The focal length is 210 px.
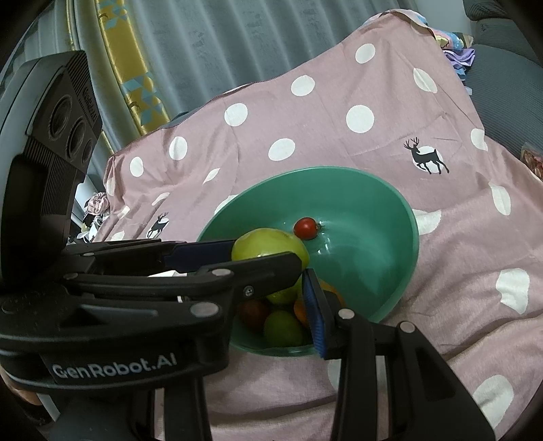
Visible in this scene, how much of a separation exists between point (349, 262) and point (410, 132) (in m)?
0.325

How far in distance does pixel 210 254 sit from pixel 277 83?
54.0cm

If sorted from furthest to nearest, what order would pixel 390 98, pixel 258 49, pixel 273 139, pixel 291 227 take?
1. pixel 258 49
2. pixel 273 139
3. pixel 390 98
4. pixel 291 227

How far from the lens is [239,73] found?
77.0cm

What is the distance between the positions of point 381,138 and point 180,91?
0.906m

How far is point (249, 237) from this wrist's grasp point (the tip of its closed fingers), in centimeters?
3.2

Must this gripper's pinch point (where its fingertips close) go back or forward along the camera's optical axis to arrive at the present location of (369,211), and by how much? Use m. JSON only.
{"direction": "forward", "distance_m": 0.080}

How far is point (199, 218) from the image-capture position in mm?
395

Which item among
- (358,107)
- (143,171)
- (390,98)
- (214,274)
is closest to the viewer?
(214,274)

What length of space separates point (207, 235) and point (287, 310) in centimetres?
11.4

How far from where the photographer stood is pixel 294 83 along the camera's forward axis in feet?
1.528

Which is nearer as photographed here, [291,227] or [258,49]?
[291,227]

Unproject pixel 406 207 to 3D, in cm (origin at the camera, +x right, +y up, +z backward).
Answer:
(10.6, 1.2, -14.1)

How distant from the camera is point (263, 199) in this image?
0.850 feet

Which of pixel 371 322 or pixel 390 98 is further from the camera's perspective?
pixel 390 98

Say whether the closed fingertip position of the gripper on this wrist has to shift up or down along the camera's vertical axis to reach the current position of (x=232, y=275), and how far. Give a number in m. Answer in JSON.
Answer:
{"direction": "up", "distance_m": 0.018}

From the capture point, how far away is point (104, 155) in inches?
36.49

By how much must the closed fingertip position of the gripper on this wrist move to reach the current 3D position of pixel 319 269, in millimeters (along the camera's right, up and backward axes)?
(50, -17, -96)

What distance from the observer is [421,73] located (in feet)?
0.896

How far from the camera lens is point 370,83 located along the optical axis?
1.191 ft

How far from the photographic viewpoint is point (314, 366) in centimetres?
14.1

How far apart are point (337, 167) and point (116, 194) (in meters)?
0.742

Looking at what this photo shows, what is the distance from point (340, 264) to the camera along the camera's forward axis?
0.219 meters

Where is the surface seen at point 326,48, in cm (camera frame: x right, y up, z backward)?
(24.9, 80.4, -69.3)

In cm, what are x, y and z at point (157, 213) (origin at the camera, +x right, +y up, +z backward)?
(-30.7, 2.2, -49.7)

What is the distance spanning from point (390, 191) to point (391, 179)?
175 mm
